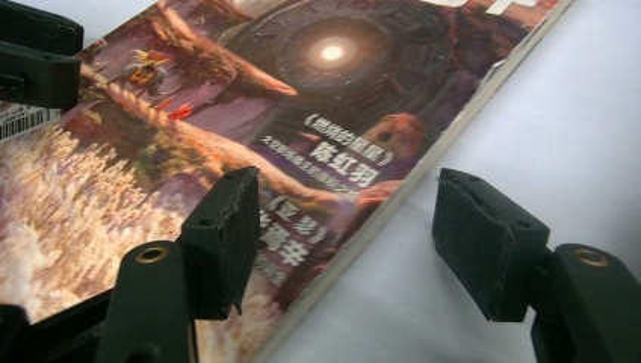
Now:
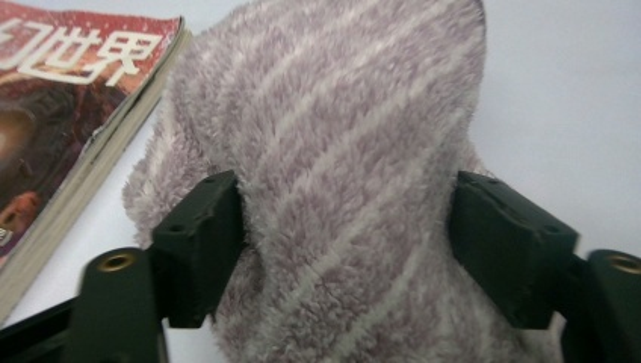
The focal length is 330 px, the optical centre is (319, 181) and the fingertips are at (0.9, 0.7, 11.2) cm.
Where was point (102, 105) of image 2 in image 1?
[489, 34]
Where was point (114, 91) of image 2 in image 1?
[503, 21]
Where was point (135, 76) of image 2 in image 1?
[532, 8]
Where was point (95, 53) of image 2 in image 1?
out of view
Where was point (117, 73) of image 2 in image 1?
[500, 1]
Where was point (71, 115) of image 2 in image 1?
[444, 38]
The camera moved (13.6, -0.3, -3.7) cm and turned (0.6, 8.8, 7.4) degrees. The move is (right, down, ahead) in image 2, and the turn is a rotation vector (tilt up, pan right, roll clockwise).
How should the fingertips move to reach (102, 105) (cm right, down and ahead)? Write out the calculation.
Match in image 1: (489, 34)
Lens distortion: small
With the camera's turn undone = (489, 34) rotated by (-0.6, -8.8, -7.4) degrees = (410, 30)
Shift in x = 410 - 102 = 308 px
Pixels from centre = 410 - 319 = 91 px
Depth = (focal length * move right - pixels from centre * move ahead) / shift = (330 * 13.6 - 91 * (-3.7)) / 308 = (4488 - (-336.7)) / 308 = 4824.7 / 308 = 15.7 cm
Right of the camera ≈ -10.5 cm
Down from the camera ≈ -3.7 cm
Offset = (right, down, depth) - fingertips = (-10.5, -3.7, 15.7) - (0.9, 0.7, 11.2) = (-11.4, -4.4, 4.5) cm
Would the fingertips close on that exact spot? no
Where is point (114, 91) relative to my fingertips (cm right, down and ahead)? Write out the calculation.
Match in image 1: (503, 21)
Lens distortion: small
With the camera's turn undone = (503, 21) rotated by (-0.6, -8.8, -7.4) degrees = (421, 18)
Shift in x = 421 - 114 = 307 px
Pixels from centre = 421 - 319 = 102 px
Depth = (focal length * move right - pixels from centre * move ahead) / shift = (330 * 13.6 - 102 * (-3.7)) / 307 = (4488 - (-377.4)) / 307 = 4865.4 / 307 = 15.8 cm
Right of the camera = (x - centre x) * depth / focal length = (114 - 319) * 15.8 / 330 = -9.8 cm
Down from the camera = (y - centre y) * depth / focal length = (91 - 181) * 15.8 / 330 = -4.3 cm
Offset = (right, down, depth) - fingertips = (-9.8, -4.3, 15.8) - (0.9, 0.7, 11.2) = (-10.7, -5.0, 4.6) cm
Would the fingertips close on that exact spot? no
